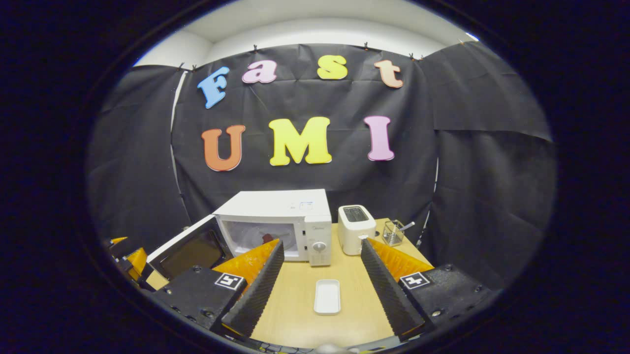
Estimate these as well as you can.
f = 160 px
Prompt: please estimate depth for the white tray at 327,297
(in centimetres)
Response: 35.5cm

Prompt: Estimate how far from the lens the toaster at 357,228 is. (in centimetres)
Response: 55.1cm

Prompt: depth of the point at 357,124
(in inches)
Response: 34.2in

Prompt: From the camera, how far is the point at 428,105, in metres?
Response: 0.779m

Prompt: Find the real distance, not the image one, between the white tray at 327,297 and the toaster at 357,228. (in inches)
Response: 11.9in

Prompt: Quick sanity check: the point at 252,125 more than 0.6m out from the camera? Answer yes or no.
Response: yes

